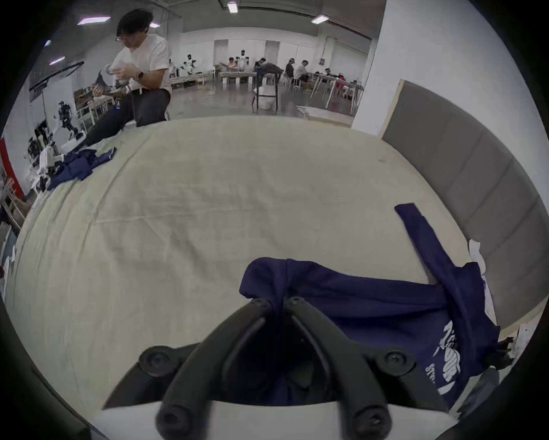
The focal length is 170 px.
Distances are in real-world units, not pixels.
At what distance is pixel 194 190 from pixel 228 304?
213 millimetres

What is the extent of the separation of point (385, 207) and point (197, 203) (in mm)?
401

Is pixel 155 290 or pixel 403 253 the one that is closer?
pixel 155 290

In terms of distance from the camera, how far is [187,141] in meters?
0.414

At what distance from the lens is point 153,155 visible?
0.358 metres

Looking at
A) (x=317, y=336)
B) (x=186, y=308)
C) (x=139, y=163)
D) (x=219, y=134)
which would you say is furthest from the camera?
(x=219, y=134)

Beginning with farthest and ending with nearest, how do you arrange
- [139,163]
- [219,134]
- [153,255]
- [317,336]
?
[219,134]
[139,163]
[153,255]
[317,336]

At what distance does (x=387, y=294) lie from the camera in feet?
0.560

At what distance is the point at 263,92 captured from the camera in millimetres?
2135

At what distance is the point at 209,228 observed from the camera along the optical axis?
241 millimetres

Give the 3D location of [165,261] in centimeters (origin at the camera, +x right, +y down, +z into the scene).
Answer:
(-15.2, 5.7, 19.7)

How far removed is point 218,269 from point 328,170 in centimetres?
33.1

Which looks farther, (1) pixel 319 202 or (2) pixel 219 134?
(2) pixel 219 134

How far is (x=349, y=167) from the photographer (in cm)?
41.7

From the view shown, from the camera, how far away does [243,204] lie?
0.917ft

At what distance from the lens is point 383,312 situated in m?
0.159

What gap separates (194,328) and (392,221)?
40.3cm

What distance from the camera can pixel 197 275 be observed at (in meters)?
0.194

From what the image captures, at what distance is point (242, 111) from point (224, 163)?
2.483 m

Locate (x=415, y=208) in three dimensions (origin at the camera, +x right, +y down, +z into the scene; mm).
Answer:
(384, -33, 349)

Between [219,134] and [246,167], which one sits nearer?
[246,167]

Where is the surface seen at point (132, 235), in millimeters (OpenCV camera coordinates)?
(-235, 25, 209)

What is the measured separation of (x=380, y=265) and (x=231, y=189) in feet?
0.970
